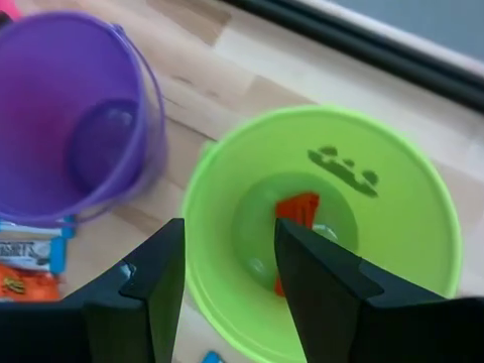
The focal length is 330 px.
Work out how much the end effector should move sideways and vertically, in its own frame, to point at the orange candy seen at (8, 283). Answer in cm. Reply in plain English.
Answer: The alignment correction needed for the orange candy seen at (8, 283) in gripper coordinates is 19.8 centimetres to the left and 14.4 centimetres down.
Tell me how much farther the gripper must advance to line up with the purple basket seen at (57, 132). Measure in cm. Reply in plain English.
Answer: The approach depth from the fingertips to the purple basket seen at (57, 132) is about 21.7 centimetres.
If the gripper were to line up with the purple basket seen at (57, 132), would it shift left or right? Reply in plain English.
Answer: To center on the purple basket seen at (57, 132), the arm must translate left.
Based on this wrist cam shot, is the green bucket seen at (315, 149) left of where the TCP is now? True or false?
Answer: False
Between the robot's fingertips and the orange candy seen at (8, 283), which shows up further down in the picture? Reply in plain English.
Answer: The orange candy seen at (8, 283) is further down in the picture.
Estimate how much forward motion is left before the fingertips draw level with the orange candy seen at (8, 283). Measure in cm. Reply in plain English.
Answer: In the pointing direction, the distance still to close between the jaws and the orange candy seen at (8, 283) is 15.9 centimetres.
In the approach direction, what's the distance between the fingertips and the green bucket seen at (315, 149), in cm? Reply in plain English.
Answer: The axial distance from the jaws to the green bucket seen at (315, 149) is 13.1 centimetres.
